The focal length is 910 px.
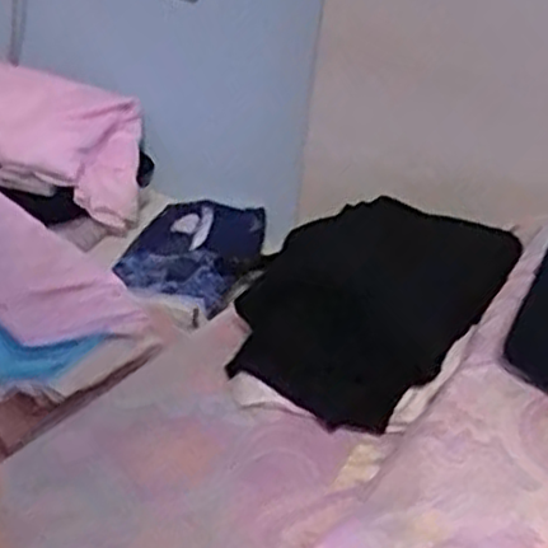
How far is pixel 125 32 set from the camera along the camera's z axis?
95.7 cm

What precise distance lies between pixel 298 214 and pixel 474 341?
1.080 ft

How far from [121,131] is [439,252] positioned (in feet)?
1.368

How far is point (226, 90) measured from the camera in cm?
90.4

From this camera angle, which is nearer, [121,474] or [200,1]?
[121,474]

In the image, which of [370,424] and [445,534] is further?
[370,424]

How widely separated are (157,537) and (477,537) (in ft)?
0.612

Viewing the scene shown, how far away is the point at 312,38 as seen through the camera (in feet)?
2.634

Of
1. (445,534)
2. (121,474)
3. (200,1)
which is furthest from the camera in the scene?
(200,1)

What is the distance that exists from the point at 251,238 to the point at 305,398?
1.101 feet

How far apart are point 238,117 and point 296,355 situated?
0.348m

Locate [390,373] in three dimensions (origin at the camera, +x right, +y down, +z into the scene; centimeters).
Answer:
(7.9, 6.7, 61.9)

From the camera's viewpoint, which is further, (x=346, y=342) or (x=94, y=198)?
(x=94, y=198)

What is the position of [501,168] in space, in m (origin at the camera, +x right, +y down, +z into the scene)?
(0.168, -0.078, 0.669)

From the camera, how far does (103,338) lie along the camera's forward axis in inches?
29.26

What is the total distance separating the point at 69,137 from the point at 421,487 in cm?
57.8

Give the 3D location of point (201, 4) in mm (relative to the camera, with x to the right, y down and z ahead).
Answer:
(-72, -267, 884)

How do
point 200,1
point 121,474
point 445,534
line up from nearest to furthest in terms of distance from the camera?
point 445,534 < point 121,474 < point 200,1

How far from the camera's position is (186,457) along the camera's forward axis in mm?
597

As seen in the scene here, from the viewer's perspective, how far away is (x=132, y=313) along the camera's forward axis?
0.765 meters

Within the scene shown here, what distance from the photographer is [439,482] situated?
510 mm

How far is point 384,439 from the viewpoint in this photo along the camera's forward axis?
60.7 centimetres

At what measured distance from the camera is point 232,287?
2.869ft
